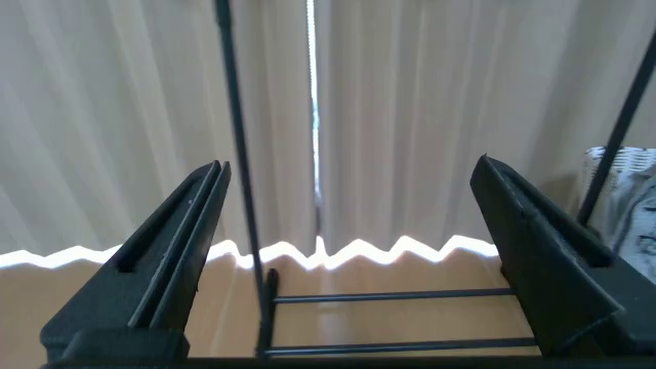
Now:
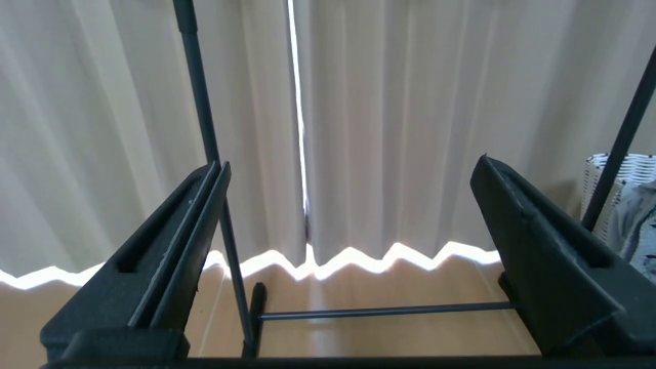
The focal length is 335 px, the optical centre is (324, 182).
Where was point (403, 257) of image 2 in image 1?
[409, 250]
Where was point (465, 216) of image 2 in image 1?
[470, 209]
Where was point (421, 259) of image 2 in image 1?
[428, 252]
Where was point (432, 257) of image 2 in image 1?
[437, 250]
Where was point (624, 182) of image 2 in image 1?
[619, 171]
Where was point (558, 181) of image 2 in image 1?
[559, 174]
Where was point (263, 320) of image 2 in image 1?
[277, 303]
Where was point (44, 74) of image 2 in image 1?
[77, 67]
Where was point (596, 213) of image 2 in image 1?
[593, 201]
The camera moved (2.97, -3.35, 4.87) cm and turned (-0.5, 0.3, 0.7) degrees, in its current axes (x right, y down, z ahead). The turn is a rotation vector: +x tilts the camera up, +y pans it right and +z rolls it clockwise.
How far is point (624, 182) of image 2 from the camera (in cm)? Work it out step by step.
Match in image 1: (619, 171)
Lens distortion: small
With the camera's turn undone = (619, 171) rotated by (0.5, -0.3, -0.7) degrees = (616, 165)
Disparity in y = 165 − 182 = -17 px
Pixels from centre = 165 − 182 = -17 px
Depth = (focal length × move down − pixels from centre × move ahead) ÷ disparity = (335 × (-3.35) − (-17) × 4.87) ÷ (-17) = (-1122.25 − (-82.79)) ÷ (-17) = -1039.46 ÷ (-17) = 61.1 cm
